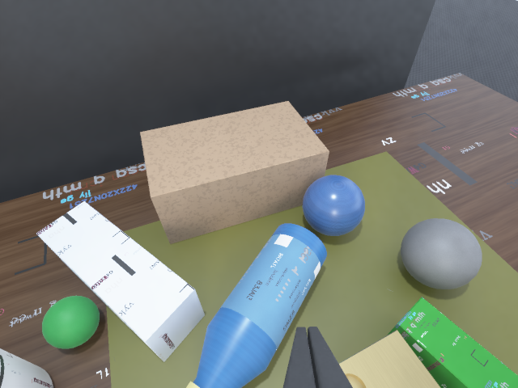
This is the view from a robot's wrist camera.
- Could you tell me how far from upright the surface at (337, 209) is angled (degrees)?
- Around 42 deg
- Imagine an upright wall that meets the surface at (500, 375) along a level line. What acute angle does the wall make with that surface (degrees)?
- Around 90 deg
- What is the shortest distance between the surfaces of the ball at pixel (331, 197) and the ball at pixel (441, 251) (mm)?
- Around 43 millimetres
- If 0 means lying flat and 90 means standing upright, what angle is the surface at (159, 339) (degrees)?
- Around 90 deg
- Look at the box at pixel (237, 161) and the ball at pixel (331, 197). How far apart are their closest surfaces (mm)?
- Around 3 millimetres
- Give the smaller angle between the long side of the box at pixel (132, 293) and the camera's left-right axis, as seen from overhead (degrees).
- Around 37 deg
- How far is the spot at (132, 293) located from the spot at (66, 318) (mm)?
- Around 59 millimetres
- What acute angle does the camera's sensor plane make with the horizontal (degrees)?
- Around 43 deg
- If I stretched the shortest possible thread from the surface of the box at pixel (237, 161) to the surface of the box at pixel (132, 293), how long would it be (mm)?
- Around 34 millimetres
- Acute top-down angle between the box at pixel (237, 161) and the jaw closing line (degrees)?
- Around 20 deg
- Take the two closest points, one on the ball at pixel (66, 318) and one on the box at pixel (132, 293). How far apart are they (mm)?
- Around 6 millimetres
